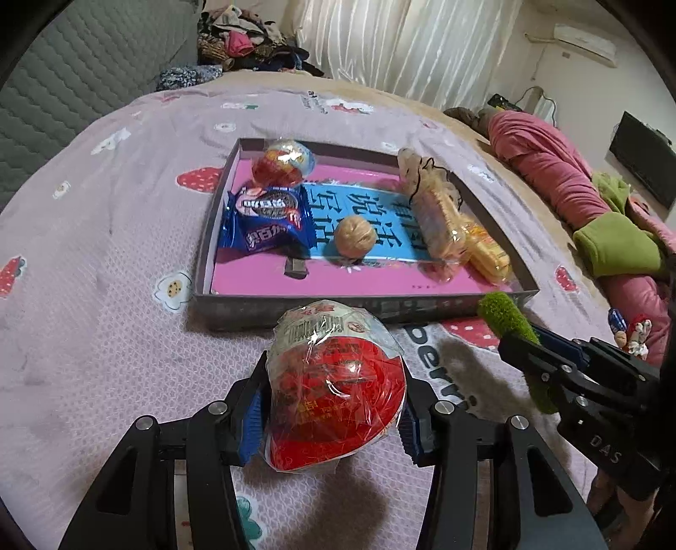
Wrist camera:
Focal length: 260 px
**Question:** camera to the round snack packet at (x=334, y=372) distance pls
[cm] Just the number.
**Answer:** 7.6

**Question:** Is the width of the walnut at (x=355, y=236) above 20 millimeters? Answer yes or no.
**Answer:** yes

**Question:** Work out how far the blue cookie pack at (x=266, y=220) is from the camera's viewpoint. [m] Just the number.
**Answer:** 0.182

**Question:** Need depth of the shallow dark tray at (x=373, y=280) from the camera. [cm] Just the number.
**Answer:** 20.4

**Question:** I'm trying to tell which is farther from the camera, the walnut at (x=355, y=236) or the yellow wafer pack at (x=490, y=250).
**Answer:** yellow wafer pack

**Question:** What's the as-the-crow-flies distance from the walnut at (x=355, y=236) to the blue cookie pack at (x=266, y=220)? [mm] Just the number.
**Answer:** 67

